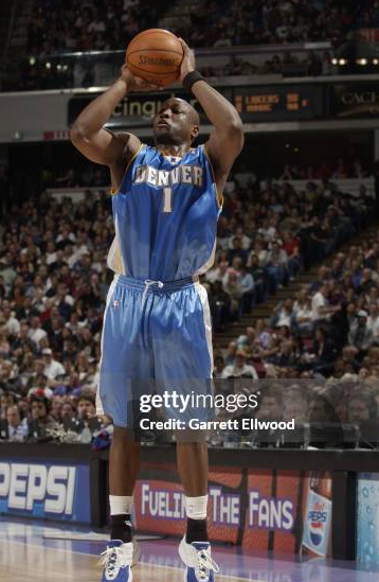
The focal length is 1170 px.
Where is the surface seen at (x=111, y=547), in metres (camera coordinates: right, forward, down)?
(-0.40, 5.95, 1.31)

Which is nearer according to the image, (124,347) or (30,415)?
(124,347)

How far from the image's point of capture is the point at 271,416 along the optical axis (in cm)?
1087

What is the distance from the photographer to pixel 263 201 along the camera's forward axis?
2170 centimetres

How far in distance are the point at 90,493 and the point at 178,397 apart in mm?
7277

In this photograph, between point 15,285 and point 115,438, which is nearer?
point 115,438

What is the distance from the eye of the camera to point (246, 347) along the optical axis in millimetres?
15976

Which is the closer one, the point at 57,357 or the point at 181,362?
the point at 181,362

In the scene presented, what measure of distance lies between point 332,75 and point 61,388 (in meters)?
8.50

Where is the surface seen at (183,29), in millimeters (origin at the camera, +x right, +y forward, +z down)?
(-124, 24882, -5571)

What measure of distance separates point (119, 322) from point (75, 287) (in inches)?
565

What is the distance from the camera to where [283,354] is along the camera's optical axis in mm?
15197

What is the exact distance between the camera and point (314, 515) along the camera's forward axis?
10567 mm

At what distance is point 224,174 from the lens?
20.0 feet

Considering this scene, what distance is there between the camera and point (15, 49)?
2761 cm

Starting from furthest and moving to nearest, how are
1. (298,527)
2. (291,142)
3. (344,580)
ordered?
1. (291,142)
2. (298,527)
3. (344,580)

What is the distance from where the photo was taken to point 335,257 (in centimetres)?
1935

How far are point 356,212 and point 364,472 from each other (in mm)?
10946

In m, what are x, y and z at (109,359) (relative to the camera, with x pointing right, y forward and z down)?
(-0.41, 6.01, 0.36)

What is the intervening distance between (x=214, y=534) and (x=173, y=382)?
5911 millimetres

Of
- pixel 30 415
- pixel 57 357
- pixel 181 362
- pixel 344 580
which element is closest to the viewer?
pixel 181 362

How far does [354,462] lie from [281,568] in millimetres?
1260

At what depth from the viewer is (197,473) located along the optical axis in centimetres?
599
